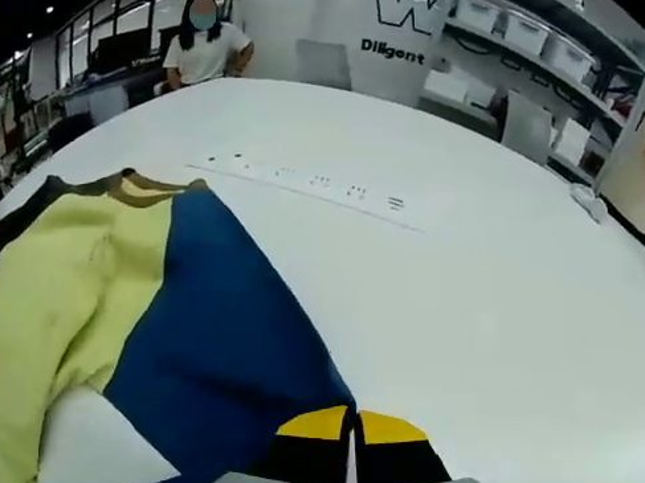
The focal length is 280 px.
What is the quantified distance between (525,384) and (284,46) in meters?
2.471

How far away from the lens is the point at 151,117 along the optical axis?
1.581ft

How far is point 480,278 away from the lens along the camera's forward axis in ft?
0.738

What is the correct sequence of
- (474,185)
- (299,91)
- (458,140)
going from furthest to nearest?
1. (299,91)
2. (458,140)
3. (474,185)

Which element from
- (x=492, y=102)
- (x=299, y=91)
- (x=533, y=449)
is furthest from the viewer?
(x=492, y=102)

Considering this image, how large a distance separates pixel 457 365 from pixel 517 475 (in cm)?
9.3

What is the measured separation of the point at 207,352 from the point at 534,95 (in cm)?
270.2

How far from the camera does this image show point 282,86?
0.723m

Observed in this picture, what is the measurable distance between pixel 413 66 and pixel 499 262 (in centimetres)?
232.2

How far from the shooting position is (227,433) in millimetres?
106

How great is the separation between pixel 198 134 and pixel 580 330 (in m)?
0.576

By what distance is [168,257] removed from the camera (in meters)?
0.186

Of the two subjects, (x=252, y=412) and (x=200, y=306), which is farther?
(x=200, y=306)

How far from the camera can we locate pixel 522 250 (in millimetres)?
274

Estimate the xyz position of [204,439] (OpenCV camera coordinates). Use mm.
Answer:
(-61, 93, 102)

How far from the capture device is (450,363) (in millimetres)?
159

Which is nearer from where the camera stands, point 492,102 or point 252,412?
point 252,412

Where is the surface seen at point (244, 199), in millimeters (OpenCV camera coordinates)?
(-77, -43, 266)

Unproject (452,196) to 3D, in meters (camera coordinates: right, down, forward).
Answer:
(0.166, -0.063, 0.334)

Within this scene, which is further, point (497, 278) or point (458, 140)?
point (458, 140)

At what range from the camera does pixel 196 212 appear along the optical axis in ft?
0.738

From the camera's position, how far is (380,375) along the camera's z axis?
0.491ft

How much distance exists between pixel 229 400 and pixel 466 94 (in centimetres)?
216.0
